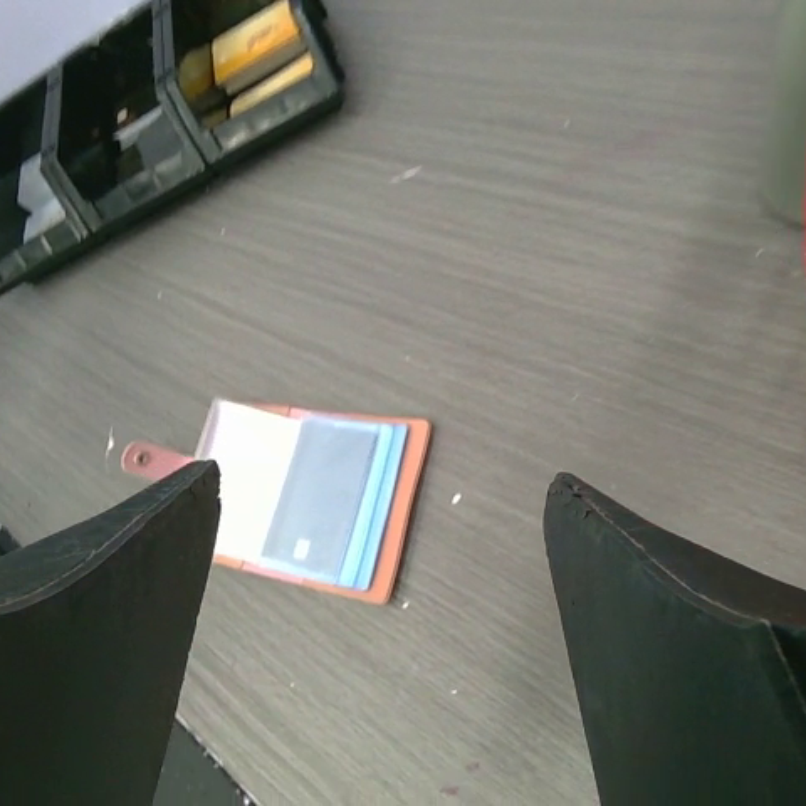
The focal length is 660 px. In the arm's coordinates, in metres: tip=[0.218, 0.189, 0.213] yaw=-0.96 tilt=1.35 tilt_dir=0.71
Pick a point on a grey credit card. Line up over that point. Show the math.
Grey credit card: at (311, 529)
Spot straight below the gripper: (562, 606)
Error right in the picture ≈ -0.137 m
Error up in the picture ≈ 0.051 m
Picture right, in the arm's axes = (cos(yaw), sin(yaw)) = (cos(-0.96), sin(-0.96)) = (0.574, -0.819)
Picture up, in the arm's axes = (-sin(yaw), cos(yaw)) = (0.819, 0.574)
Move = error right · picture right + error up · picture up = -0.137 · (0.574, -0.819) + 0.051 · (0.819, 0.574) = (-0.037, 0.141) m
New position = tip + move = (0.218, 0.189) + (-0.037, 0.141) = (0.181, 0.330) m
Distance to move = √((-0.037)² + 0.141²) = 0.146 m
Lined up before the move (within 0.02 m)? 0.146 ≥ 0.02, so no
